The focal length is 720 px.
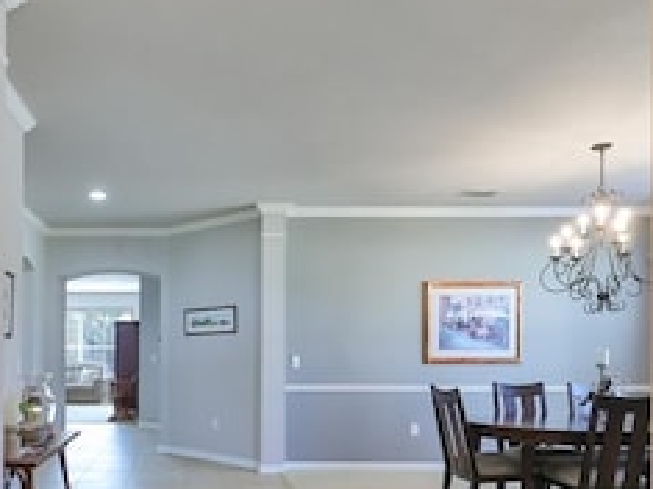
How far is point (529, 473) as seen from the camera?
17.2ft

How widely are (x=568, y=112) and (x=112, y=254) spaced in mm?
5333

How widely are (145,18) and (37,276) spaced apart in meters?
5.69

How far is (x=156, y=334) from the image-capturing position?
990cm

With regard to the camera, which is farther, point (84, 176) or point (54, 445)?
point (84, 176)

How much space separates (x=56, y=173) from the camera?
18.0 feet

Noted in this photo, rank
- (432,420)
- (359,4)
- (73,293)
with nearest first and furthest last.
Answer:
(359,4) < (432,420) < (73,293)

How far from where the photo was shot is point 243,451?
7.25 meters

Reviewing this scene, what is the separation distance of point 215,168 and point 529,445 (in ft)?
9.85

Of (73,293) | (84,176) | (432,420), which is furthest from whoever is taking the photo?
(73,293)

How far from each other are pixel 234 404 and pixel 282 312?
111cm

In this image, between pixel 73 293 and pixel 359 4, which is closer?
pixel 359 4

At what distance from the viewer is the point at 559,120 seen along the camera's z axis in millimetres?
5018

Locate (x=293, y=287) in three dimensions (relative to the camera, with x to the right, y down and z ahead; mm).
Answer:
(-424, 461, 7514)

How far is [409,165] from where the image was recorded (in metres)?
6.01

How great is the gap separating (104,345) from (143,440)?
575cm

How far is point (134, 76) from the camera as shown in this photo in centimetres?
362

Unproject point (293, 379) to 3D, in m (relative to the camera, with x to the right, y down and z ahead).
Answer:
(-0.42, 1.41, 7.47)

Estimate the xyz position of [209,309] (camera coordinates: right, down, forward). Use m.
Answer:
(-1.33, 0.73, 7.73)

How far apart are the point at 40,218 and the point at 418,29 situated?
547 cm

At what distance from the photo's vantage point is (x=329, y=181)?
649 centimetres

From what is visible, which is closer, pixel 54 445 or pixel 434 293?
pixel 54 445

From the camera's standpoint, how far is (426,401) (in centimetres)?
774
